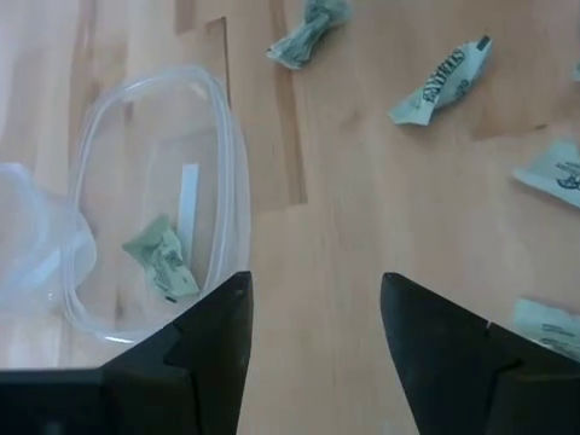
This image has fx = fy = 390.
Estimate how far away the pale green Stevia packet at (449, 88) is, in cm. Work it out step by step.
Real size ≈ 1.9 cm
Opposite edges: (434, 72), (459, 99)
Size in the image = √((459 - 434)² + (99 - 72)²) = 37 px
Distance from the camera = focal length × real size / size in the image = 390 × 1.9 / 37 = 20.0 cm
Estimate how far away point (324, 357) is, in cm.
19.1
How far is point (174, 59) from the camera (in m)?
0.28
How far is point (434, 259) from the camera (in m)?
0.19
